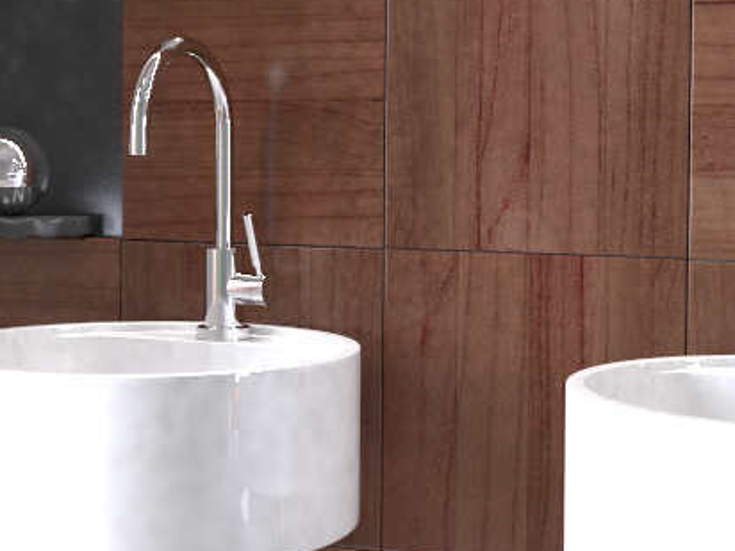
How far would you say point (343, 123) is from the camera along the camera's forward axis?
1.65 meters

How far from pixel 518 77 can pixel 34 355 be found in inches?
22.8

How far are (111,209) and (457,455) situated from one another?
21.7 inches

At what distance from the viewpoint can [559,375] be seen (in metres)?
1.58

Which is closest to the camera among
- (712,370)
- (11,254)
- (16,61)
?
(712,370)

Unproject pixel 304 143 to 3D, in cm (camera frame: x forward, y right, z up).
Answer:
(167, -7, 14)

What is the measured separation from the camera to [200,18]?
171cm

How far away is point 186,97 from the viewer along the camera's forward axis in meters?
1.72

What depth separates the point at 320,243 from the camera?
5.48 feet

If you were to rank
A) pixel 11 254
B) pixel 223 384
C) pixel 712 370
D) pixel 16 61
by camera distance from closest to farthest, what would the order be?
1. pixel 223 384
2. pixel 712 370
3. pixel 11 254
4. pixel 16 61

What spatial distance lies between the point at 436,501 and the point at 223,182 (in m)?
0.40

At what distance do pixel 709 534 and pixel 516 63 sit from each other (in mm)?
606

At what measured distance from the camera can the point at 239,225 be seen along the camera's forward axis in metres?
1.70

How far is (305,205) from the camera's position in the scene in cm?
167

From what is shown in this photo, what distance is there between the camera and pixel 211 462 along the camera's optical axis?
1339 mm

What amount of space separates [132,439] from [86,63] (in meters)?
0.72

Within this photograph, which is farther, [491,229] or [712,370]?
[491,229]

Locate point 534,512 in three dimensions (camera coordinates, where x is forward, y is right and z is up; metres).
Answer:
(1.60, 0.17, -0.24)

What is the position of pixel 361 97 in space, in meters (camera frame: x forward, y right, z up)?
(1.64, -0.01, 0.19)

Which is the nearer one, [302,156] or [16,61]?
[302,156]

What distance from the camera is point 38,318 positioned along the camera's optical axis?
1.81m

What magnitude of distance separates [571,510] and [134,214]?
2.28 ft

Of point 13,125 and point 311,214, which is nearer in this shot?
point 311,214
